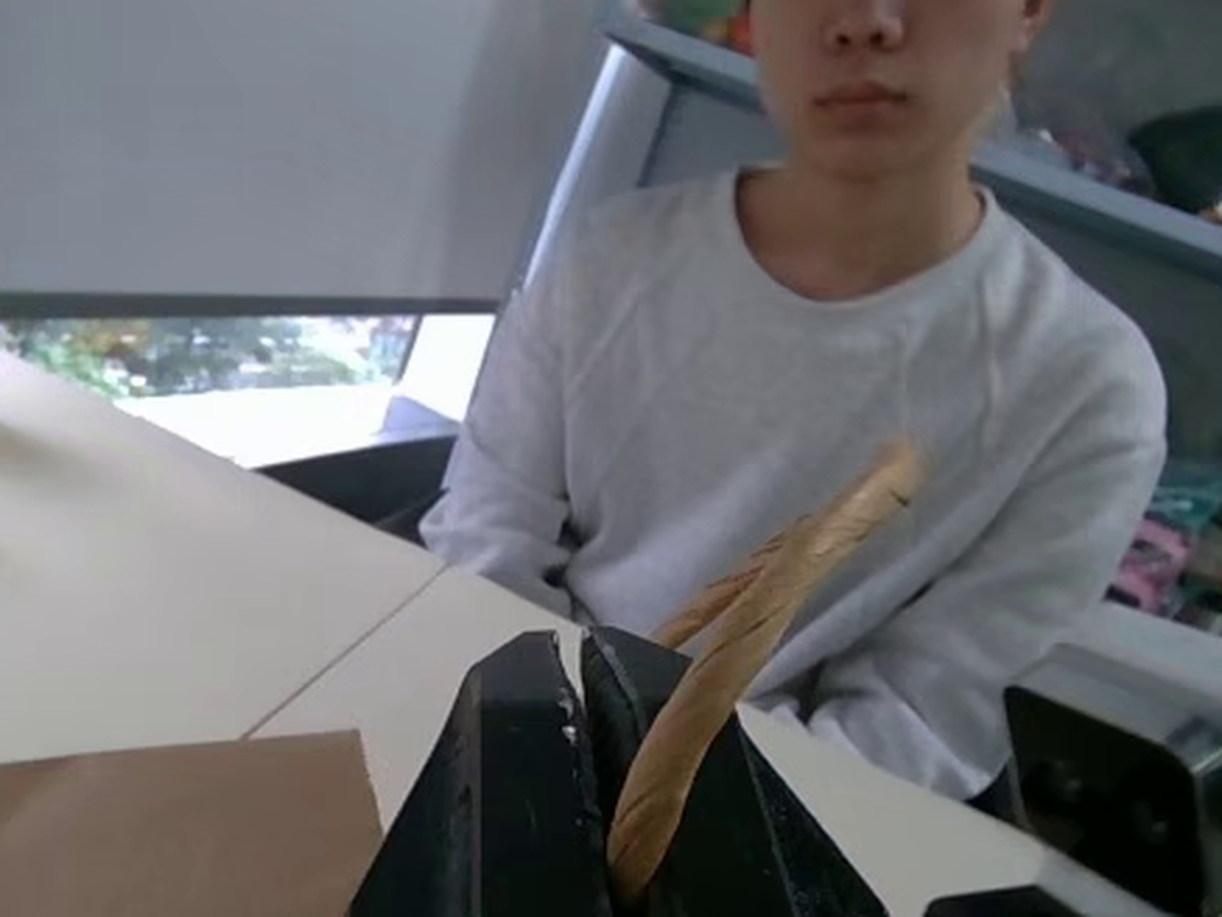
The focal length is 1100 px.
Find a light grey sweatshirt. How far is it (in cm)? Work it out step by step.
Pixel: (672, 403)
Opposite edges: (528, 288), (1114, 568)
Apparent size = sqrt((1114 - 528)^2 + (568 - 288)^2) = 649 px
True size ≈ 47.3 cm
Depth = focal length * true size / apparent size = 1100 * 47.3 / 649 = 80.2 cm
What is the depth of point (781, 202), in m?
0.745
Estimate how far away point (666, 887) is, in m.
0.062
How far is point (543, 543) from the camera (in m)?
0.920
